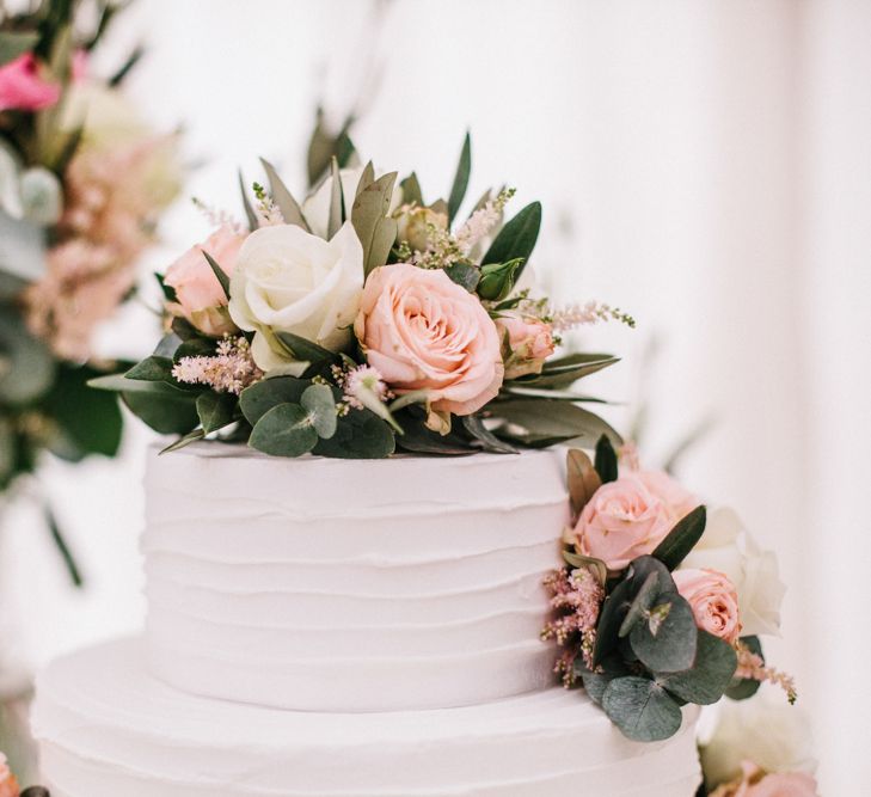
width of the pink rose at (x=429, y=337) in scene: 4cm
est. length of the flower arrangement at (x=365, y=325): 20cm
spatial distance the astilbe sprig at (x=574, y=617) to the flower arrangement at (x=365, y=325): 14cm
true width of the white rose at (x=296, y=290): 5cm
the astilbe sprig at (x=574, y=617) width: 2cm
